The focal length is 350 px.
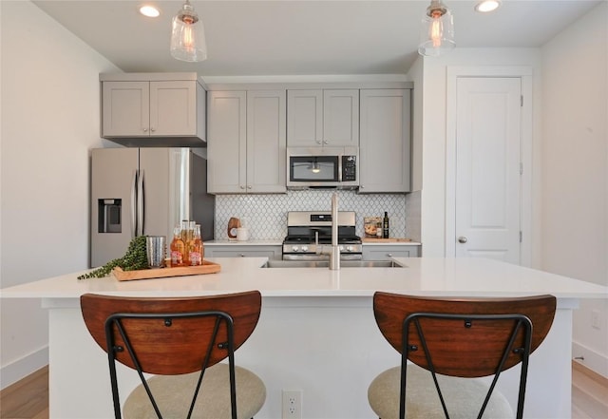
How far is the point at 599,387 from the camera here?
227 centimetres

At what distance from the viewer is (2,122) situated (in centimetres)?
228

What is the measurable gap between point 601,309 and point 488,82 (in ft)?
6.73

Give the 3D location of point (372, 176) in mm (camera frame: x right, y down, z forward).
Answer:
(699, -337, 3543)

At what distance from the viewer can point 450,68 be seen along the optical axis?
3199 millimetres

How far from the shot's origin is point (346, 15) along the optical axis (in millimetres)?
2637

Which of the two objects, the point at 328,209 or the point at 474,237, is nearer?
the point at 474,237

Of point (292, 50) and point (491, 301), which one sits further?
point (292, 50)

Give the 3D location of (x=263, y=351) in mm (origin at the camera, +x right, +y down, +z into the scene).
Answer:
(-170, 597, 1474)

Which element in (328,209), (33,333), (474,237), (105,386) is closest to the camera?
(105,386)

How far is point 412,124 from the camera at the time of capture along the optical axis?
3516 mm

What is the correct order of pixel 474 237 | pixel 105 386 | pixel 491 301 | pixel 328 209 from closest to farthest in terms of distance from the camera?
1. pixel 491 301
2. pixel 105 386
3. pixel 474 237
4. pixel 328 209

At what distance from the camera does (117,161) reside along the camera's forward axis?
10.4ft

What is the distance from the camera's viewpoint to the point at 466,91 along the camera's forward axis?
3207 mm

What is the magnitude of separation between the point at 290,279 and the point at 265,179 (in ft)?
7.46

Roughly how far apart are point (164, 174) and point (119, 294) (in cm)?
213

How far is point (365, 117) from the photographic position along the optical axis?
3539 millimetres

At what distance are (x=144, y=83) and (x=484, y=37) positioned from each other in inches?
123

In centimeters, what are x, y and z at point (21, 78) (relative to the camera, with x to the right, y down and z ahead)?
(-196, -91, 242)

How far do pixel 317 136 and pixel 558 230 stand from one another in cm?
227

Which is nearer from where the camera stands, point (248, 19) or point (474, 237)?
point (248, 19)

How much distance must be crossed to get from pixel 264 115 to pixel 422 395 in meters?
3.04

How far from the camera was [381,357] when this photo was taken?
4.80 feet
